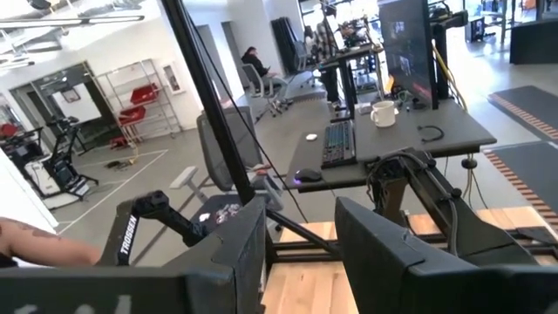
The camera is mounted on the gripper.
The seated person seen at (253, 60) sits 5463 millimetres from the camera.
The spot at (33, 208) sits 2447 millimetres from the camera.
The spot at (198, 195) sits 2146 millimetres from the camera.
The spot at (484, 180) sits 2321 millimetres from the camera.
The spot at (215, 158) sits 1853 millimetres from the camera.
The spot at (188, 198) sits 3376 millimetres from the camera.
